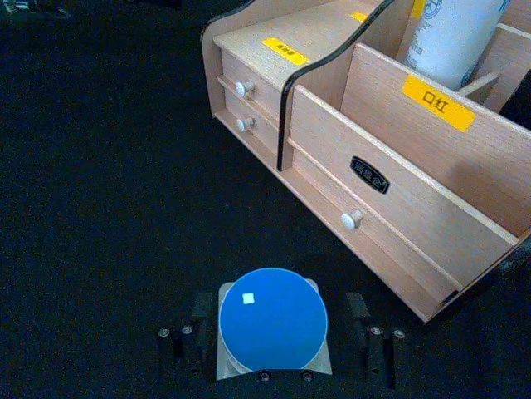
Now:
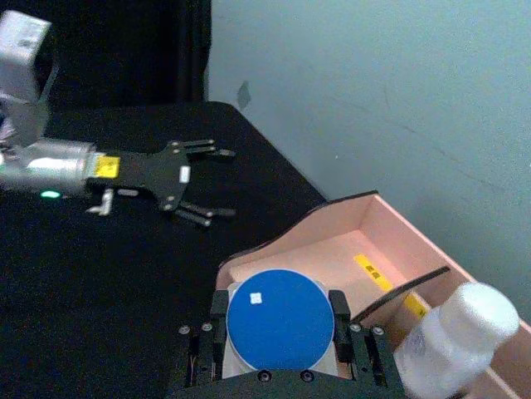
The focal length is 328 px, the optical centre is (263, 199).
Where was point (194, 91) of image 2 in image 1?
out of view
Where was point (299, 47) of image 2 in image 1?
out of view
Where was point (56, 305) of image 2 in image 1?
[44, 134]
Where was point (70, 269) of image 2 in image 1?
[49, 106]
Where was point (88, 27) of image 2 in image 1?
out of view
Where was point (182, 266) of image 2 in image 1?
[168, 86]
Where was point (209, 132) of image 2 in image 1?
out of view
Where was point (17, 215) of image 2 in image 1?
out of view
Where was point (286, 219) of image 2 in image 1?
hidden
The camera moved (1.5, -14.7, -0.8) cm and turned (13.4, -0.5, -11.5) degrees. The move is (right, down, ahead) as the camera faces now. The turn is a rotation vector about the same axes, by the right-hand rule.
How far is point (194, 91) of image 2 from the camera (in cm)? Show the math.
Match in image 1: out of view, so can't triangulate
Estimated depth ≈ 94.9 cm
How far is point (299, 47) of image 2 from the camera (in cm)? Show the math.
Match in image 1: out of view, so can't triangulate
Estimated depth ≈ 56.6 cm
